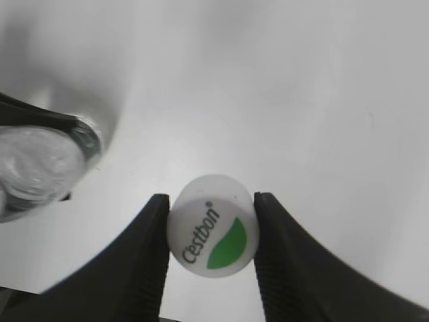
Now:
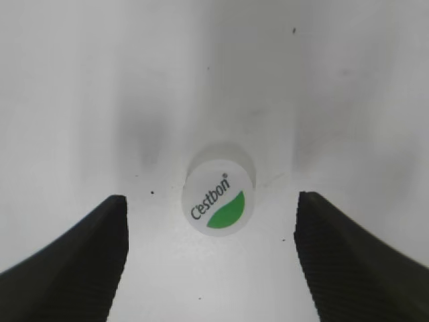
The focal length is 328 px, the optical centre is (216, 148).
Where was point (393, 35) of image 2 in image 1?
[350, 112]
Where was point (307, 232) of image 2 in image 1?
on the gripper
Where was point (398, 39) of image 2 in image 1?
[352, 114]
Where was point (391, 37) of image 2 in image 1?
[350, 113]
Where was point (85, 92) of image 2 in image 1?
[219, 109]
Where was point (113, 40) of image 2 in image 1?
[238, 90]
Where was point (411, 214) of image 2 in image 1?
[344, 188]
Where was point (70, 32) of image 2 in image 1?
[220, 83]
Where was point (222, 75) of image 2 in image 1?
[280, 114]
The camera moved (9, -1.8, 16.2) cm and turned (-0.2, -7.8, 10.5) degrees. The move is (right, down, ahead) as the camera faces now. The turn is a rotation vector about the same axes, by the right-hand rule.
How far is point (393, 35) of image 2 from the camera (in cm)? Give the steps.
Same point in image 1: (350, 112)
Lens distortion: small
Without the rotation = (350, 112) rotated by (0.2, 7.8, -10.5) degrees = (396, 79)
Parallax in y = 79 - 35 = 44 px
Pixels from centre = 79 - 148 = -69 px
Depth = (focal length * move down - pixels from centre * move ahead) / parallax = (328 * (-1.8) - (-69) * 16.2) / 44 = (-590.4 - (-1117.8)) / 44 = 527.4 / 44 = 12.0 cm
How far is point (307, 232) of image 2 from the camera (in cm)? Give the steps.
Same point in image 1: it moves with the camera, so can't triangulate
Depth: about 10.8 cm
